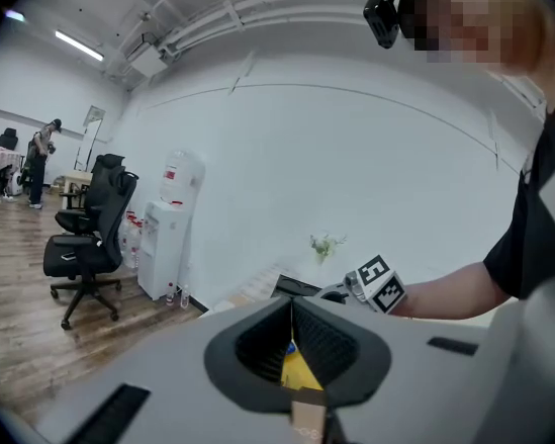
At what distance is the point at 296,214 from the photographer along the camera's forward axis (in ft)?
3.283

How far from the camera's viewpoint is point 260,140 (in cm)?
111.4

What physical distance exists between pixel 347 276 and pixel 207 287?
4.283 feet

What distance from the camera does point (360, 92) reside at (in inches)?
34.41

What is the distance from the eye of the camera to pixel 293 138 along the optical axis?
1.027m

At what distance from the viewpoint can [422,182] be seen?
738 millimetres

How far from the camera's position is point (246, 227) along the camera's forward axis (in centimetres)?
111.9

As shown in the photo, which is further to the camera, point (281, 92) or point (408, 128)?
point (281, 92)

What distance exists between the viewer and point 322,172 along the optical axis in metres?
0.953

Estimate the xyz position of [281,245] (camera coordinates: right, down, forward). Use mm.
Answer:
(27, 158, 1027)

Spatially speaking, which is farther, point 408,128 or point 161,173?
point 161,173

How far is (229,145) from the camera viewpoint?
120.7 cm

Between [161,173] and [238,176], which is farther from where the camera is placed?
[161,173]

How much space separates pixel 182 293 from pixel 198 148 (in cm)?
140.0

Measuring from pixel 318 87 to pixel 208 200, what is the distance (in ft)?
4.335

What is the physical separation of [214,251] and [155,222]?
557 mm

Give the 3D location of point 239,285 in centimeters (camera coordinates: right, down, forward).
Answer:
(-30.2, 49.6, 112.4)
